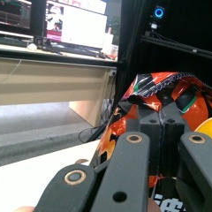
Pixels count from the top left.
Of the spot at (28, 13) and the spot at (84, 19), the more distant from the viewpoint is the spot at (84, 19).
Of the spot at (98, 48) and the spot at (52, 144), the one with the larger depth is the spot at (98, 48).
The vector from the spot at (106, 95) to the spot at (28, 13) has a length of 0.98 metres.
A string stretched from the spot at (45, 142) to the spot at (52, 144) would measure 0.06 metres.
